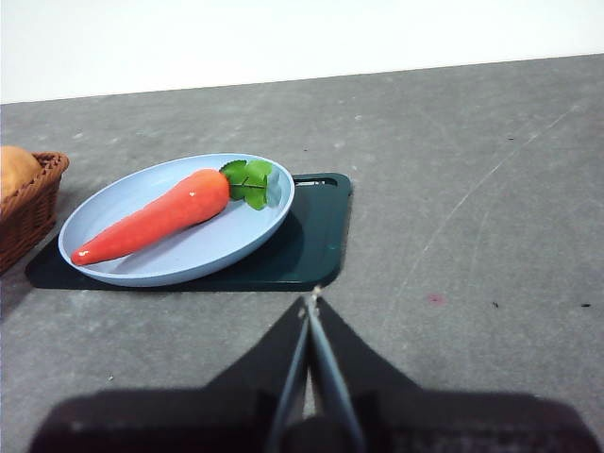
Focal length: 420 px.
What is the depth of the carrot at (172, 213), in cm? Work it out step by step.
True size ≈ 12.4 cm
Edges: (97, 262), (227, 179)
Apparent size = √((227 − 97)² + (262 − 179)²) = 154 px
Distance = focal length × true size ÷ apparent size = 420 × 12.4 ÷ 154 = 33.8 cm
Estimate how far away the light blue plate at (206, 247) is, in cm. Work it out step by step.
True size ≈ 18.7 cm
Edges: (59, 250), (294, 192)
Apparent size = √((294 − 59)² + (250 − 192)²) = 242 px
Distance = focal length × true size ÷ apparent size = 420 × 18.7 ÷ 242 = 32.5 cm
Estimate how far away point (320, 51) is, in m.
0.71
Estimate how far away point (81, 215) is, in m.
0.38
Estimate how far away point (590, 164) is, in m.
0.39
